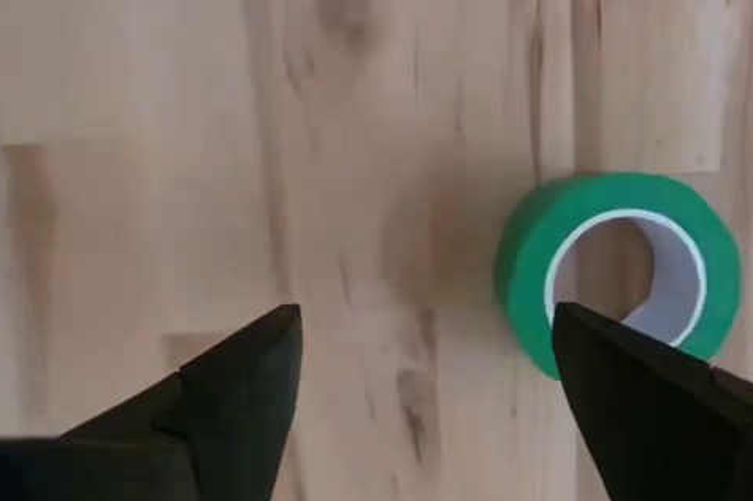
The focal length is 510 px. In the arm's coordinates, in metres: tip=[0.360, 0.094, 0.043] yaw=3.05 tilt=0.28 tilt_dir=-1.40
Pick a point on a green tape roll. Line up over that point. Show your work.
Green tape roll: at (685, 314)
Going straight down, the gripper lands at: (433, 279)
Offset right in the image: about 0.068 m
Offset up in the image: about -0.006 m
Image right, in the arm's axes = (cos(yaw), sin(yaw)) = (cos(3.05), sin(3.05)) = (-0.996, 0.091)
Image up, in the arm's axes = (-sin(yaw), cos(yaw)) = (-0.091, -0.996)
Move = offset right * image right + offset up * image up = 0.068 * (-0.996, 0.091) + (-0.006) * (-0.091, -0.996) = (-0.067, 0.012) m
New position = tip + move = (0.360, 0.094) + (-0.067, 0.012) = (0.293, 0.106) m
Distance to move = sqrt((-0.067)^2 + 0.012^2) = 0.068 m
Lined up to begin with (within 0.02 m)? 0.068 >= 0.02, so no
